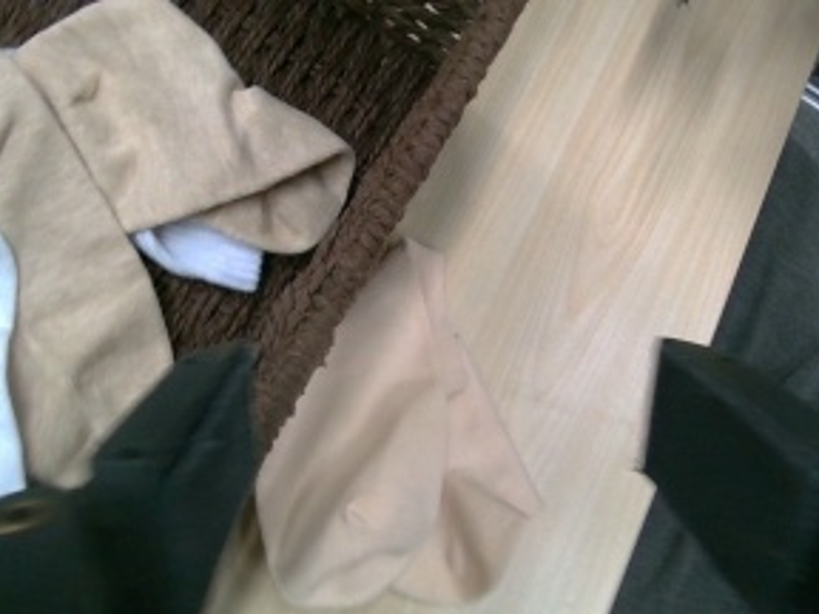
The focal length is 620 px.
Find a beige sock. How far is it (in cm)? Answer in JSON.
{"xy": [197, 149], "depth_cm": 22.0}
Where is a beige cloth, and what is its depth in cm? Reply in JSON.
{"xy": [399, 498], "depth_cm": 25.2}
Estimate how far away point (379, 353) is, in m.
0.26
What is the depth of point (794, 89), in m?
0.33
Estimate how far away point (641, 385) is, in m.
0.28
